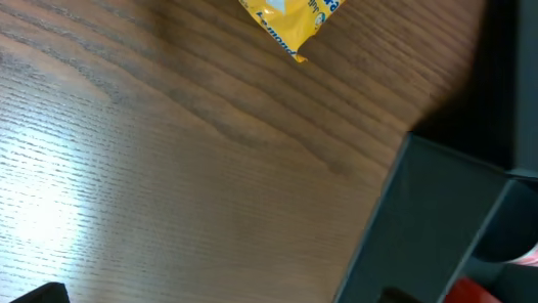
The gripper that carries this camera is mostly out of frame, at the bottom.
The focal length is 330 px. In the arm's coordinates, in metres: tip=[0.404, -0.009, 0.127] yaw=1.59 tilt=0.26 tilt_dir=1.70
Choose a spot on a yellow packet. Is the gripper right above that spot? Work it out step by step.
Yellow packet: pixel (293, 18)
Where the gripper would land: (163, 151)
Error right in the picture ≈ 0.070 m
Error up in the picture ≈ 0.078 m
Picture right, in the arm's axes = (cos(yaw), sin(yaw)) = (cos(1.59), sin(1.59)) = (-0.019, 1.000)
Picture up, in the arm's axes = (-sin(yaw), cos(yaw)) = (-1.000, -0.019)
Move = error right · picture right + error up · picture up = 0.070 · (-0.019, 1.000) + 0.078 · (-1.000, -0.019) = (-0.079, 0.069) m
Goal = tip + move = (0.404, -0.009) + (-0.079, 0.069) = (0.325, 0.060) m
Length of the move = √((-0.079)² + 0.069²) = 0.105 m
Lined up (within 0.02 m)? 0.105 ≥ 0.02, so no
